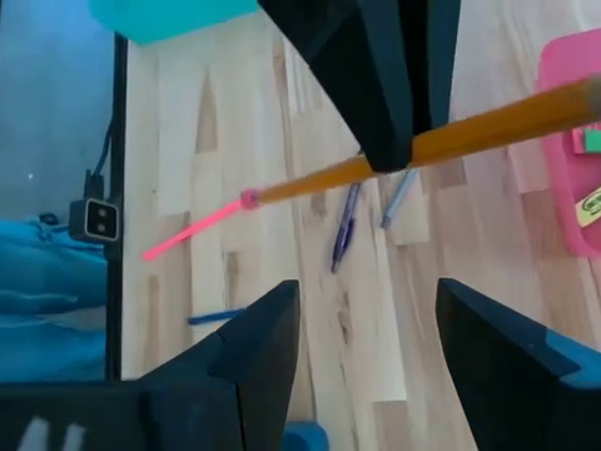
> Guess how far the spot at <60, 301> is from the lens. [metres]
0.837
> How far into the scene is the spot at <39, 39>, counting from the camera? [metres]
2.139
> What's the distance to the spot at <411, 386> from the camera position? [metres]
0.364
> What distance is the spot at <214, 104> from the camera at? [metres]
0.517
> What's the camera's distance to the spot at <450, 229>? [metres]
0.386
